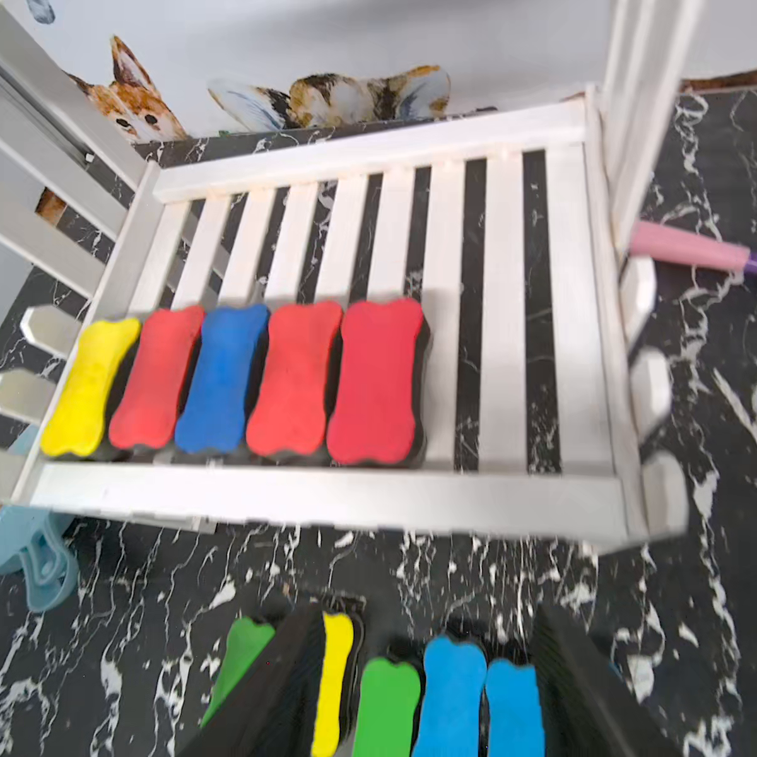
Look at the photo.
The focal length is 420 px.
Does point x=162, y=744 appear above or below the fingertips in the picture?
In the picture, point x=162, y=744 is below the fingertips.
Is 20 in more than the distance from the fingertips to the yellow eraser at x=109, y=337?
Yes.
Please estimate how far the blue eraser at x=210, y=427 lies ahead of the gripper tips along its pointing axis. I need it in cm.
Around 10.1 cm to go.
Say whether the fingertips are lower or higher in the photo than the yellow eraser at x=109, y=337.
The fingertips are lower in the photo.
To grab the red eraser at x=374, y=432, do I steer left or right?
My answer: left.
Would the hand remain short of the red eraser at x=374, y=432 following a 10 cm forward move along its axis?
No.
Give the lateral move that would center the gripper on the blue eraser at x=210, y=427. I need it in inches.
Maybe 4.0 in left.
